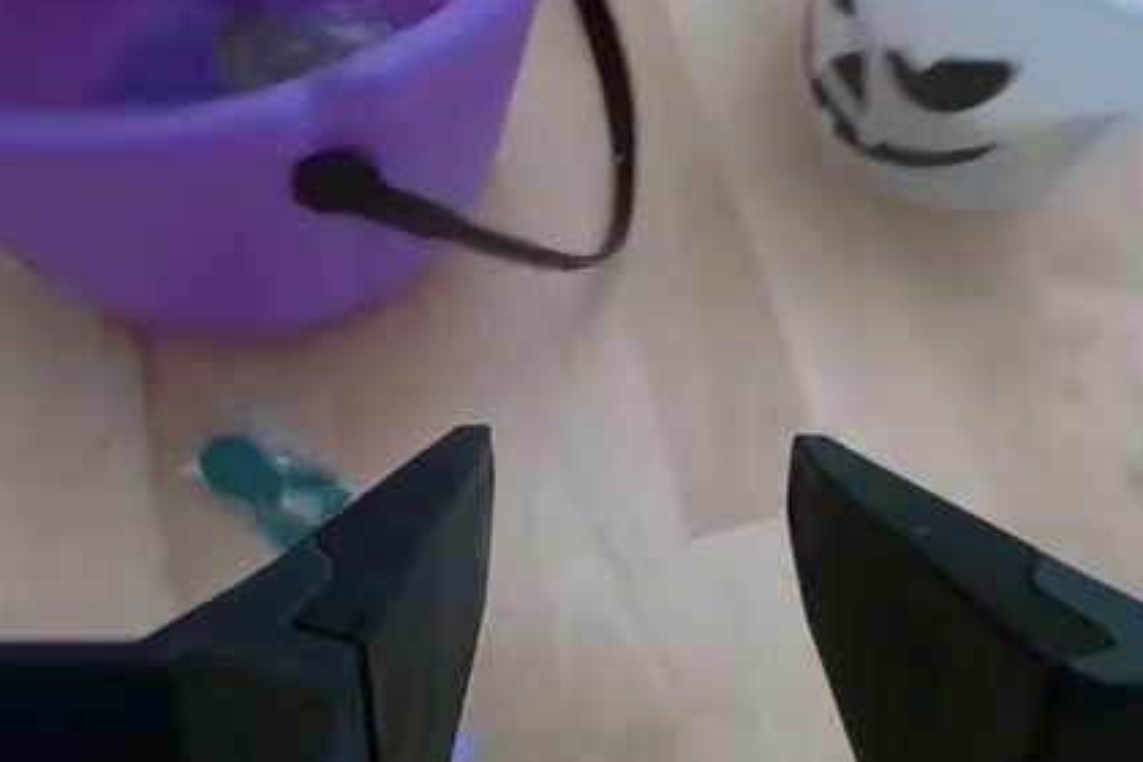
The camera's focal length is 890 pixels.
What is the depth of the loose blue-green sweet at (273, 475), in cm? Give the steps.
Physical size ≈ 2.1 cm
Edge pixels: (243, 510), (295, 451)
Apparent size = √((295 − 243)² + (510 − 451)²) = 79 px
Depth = focal length × physical size ÷ apparent size = 890 × 2.1 ÷ 79 = 23.7 cm
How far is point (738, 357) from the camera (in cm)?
27.6
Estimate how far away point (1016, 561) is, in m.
0.072
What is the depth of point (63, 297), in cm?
25.8
